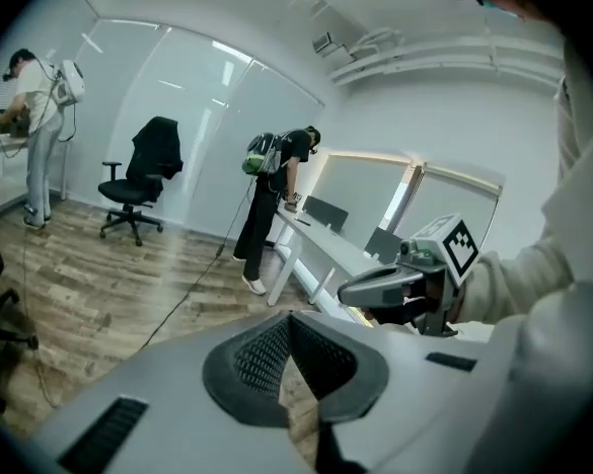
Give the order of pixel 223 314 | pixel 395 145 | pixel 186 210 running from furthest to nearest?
1. pixel 186 210
2. pixel 395 145
3. pixel 223 314

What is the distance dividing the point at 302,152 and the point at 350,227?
932mm

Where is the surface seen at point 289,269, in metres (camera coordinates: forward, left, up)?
(1.227, 0.057, -0.268)

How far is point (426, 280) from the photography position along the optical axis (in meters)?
0.162

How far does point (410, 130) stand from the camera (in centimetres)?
115.0

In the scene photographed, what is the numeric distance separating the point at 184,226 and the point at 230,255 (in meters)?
0.750

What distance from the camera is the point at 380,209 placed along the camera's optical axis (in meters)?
1.434

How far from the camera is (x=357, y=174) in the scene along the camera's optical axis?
5.660 feet

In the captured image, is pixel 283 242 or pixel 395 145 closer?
pixel 395 145

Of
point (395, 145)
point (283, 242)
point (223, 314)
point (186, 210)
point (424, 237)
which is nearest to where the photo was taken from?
point (424, 237)

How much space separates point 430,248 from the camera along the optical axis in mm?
174

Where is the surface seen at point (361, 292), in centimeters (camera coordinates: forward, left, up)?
(19.2, -8.7, -7.3)

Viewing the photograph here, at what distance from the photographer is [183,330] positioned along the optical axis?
70.1 centimetres

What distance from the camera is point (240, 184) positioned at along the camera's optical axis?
6.053 feet

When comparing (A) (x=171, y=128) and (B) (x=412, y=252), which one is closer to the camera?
(B) (x=412, y=252)

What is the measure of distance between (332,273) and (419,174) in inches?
53.03

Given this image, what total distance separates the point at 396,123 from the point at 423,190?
80.2 cm

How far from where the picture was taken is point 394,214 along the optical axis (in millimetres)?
1335

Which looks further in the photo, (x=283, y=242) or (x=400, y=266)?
(x=283, y=242)

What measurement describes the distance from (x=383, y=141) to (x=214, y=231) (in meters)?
2.310

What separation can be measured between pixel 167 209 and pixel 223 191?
2.422 feet

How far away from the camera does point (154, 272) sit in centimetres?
91.8

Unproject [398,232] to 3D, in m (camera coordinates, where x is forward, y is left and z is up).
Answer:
(1.278, -0.938, 0.045)
